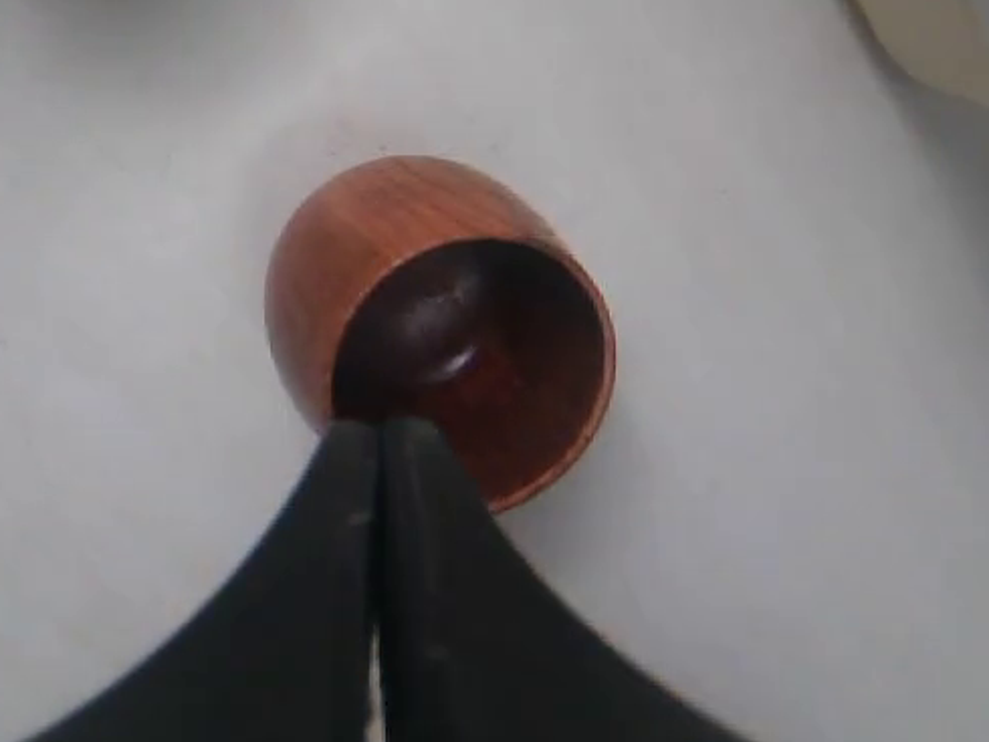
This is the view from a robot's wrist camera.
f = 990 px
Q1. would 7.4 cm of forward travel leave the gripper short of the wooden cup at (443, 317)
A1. yes

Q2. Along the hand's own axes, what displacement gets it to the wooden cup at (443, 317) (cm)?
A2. 1.7 cm to the right, then 4.5 cm down, then 14.0 cm forward

